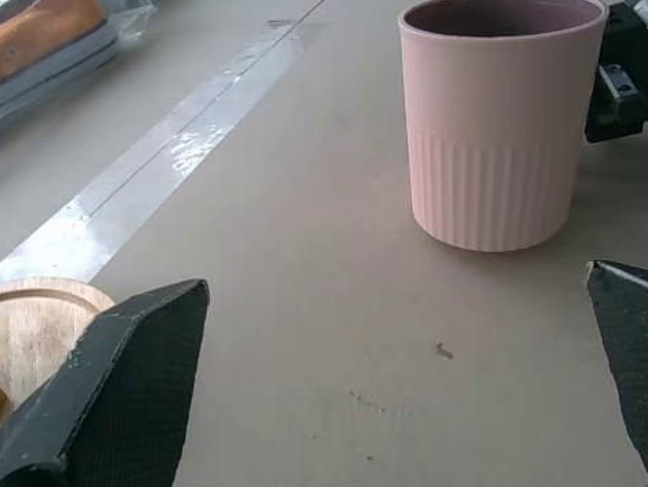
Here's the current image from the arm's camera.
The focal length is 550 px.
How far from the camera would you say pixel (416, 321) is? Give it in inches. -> It's roughly 8.6 in from the lens.
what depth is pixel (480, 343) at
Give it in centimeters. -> I'd say 20.6 cm.
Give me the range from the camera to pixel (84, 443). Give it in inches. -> Close to 2.4 in.
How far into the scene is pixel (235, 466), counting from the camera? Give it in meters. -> 0.184 m from the camera.
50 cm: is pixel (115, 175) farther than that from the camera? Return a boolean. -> False
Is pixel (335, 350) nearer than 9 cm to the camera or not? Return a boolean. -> False
